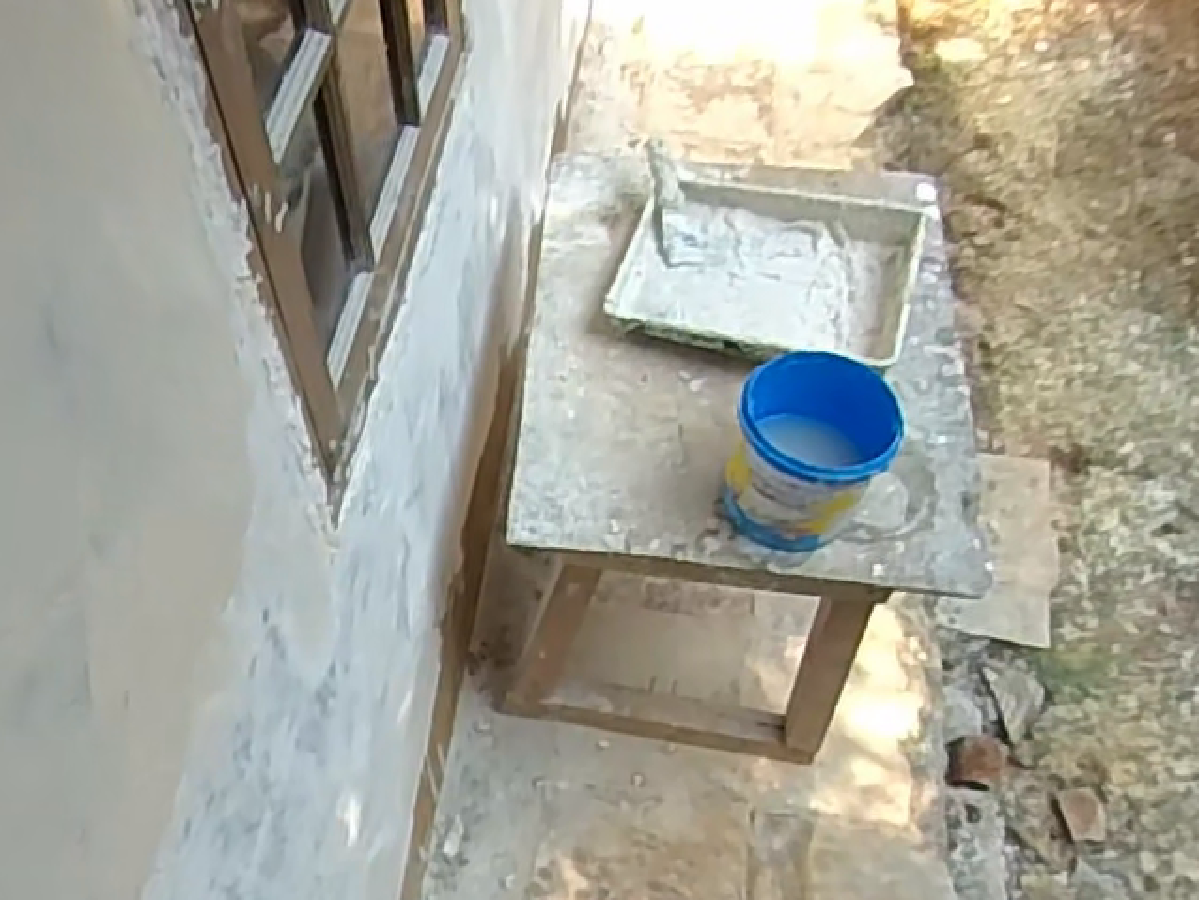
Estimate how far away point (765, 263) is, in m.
1.357
